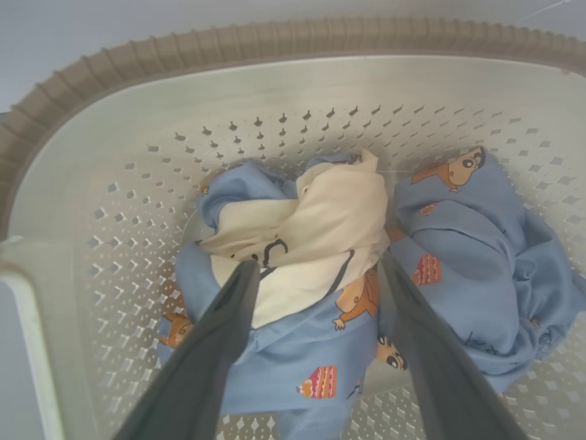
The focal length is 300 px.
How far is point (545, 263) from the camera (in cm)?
16.8
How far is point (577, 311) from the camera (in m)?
0.160
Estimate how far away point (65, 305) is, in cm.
10.6
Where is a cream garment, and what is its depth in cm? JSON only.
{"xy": [315, 237], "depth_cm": 15.5}
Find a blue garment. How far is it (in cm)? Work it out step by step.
Location: (481, 254)
Edge pixels: (419, 173), (552, 348)
Size in the image = √((552 − 419)² + (348 − 173)²) = 220 px
Actual size ≈ 12.5 cm
Depth = focal length × actual size ÷ size in the image = 300 × 12.5 ÷ 220 = 17.0 cm
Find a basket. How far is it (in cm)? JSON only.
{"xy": [87, 206], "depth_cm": 11.2}
